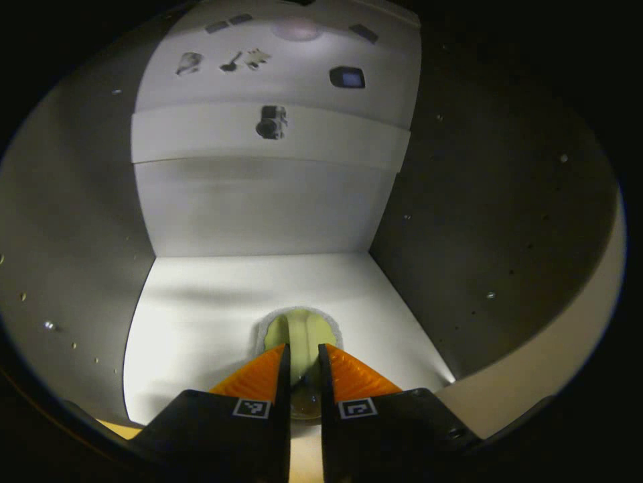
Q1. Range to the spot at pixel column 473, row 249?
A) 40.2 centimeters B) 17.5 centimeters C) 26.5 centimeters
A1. B

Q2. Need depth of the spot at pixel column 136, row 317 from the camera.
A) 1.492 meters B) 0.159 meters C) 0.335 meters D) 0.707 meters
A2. B

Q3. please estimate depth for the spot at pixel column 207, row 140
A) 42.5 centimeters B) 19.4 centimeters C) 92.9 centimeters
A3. B

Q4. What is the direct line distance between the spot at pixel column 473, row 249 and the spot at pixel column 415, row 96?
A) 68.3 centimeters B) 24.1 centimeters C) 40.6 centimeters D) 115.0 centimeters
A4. B

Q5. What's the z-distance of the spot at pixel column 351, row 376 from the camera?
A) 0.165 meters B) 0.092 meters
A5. B

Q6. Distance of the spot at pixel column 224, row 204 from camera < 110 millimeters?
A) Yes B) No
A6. B

